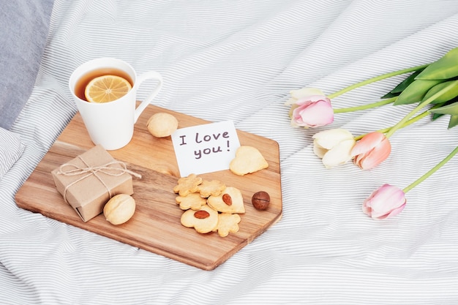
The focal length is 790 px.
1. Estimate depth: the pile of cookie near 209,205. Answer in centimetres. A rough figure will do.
101 centimetres or so.
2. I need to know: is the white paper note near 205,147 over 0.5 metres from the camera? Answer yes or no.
yes
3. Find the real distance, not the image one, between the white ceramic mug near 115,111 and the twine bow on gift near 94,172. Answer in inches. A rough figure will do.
They're about 3 inches apart.
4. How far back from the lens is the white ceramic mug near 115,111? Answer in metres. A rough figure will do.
Looks like 1.01 metres.
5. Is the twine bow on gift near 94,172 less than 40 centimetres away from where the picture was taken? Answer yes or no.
no
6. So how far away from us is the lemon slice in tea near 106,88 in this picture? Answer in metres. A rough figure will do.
Roughly 1.02 metres from the viewpoint.
